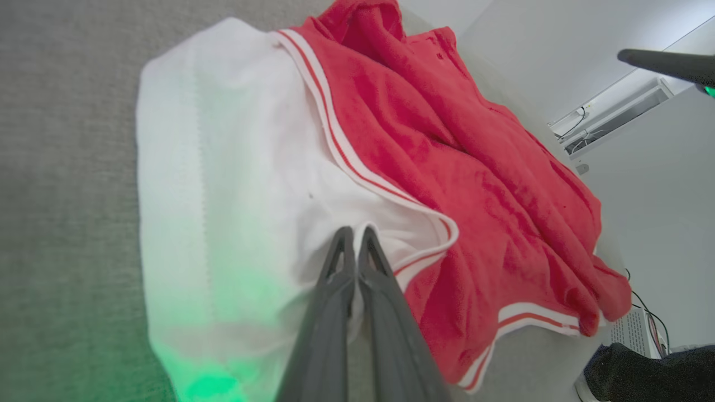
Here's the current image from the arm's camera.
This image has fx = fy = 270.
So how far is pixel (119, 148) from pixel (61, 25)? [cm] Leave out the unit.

6.9

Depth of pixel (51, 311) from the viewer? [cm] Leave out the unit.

7.5

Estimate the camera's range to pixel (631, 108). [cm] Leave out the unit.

117.2

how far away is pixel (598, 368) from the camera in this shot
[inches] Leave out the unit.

27.8

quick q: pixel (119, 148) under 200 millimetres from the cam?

Yes.

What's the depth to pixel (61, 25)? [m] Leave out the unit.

0.110

